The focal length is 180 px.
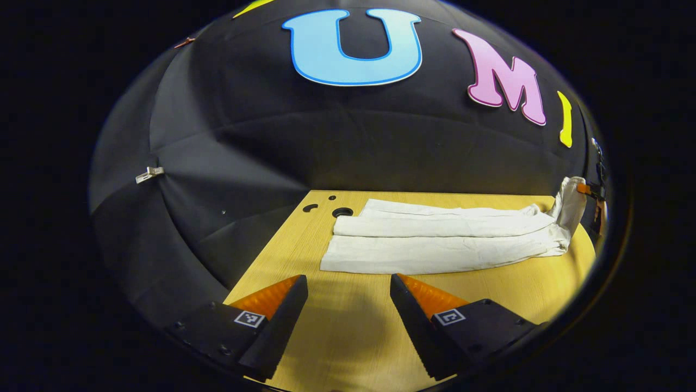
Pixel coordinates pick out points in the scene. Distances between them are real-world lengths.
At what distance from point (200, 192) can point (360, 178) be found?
19.69 inches

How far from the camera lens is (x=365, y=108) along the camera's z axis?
333mm

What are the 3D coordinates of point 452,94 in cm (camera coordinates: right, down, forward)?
(23.4, -26.5, 26.9)

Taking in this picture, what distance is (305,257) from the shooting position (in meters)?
0.301

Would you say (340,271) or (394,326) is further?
(340,271)

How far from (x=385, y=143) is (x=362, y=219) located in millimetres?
214

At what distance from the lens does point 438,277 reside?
8.93 inches

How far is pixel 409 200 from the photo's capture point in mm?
488

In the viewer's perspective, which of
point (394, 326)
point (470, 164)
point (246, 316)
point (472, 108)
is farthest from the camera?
point (470, 164)

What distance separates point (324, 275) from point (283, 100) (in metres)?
0.421

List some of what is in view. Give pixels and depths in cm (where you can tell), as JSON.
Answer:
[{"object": "wooden tabletop", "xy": [348, 337]}, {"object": "white trousers", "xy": [435, 239], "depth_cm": 31.4}]

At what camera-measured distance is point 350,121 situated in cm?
36.2

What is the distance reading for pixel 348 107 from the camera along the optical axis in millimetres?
336

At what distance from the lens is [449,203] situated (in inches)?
17.75

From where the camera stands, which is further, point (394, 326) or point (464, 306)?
point (394, 326)

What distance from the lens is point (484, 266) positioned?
21.8 cm

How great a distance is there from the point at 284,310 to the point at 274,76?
1.506 feet

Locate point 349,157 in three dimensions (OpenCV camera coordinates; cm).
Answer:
(0.5, -12.4, 44.4)
